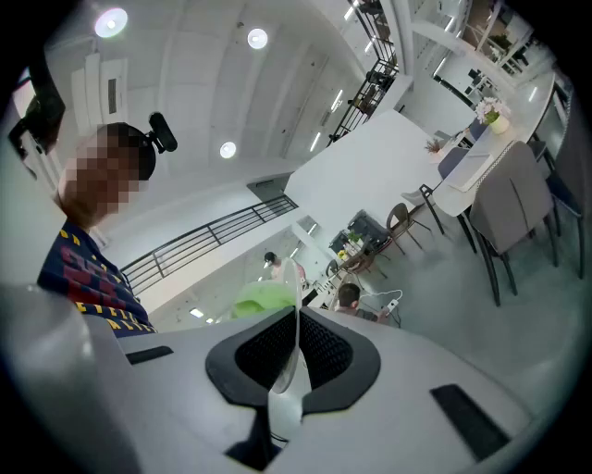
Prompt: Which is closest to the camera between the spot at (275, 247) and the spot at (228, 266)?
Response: the spot at (228, 266)

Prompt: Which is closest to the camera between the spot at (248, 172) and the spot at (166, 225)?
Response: the spot at (166, 225)

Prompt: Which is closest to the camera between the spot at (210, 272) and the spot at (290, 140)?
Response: the spot at (210, 272)

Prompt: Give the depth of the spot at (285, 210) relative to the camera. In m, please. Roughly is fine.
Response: 4.8 m

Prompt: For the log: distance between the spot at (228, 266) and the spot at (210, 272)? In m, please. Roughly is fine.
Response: 0.4 m

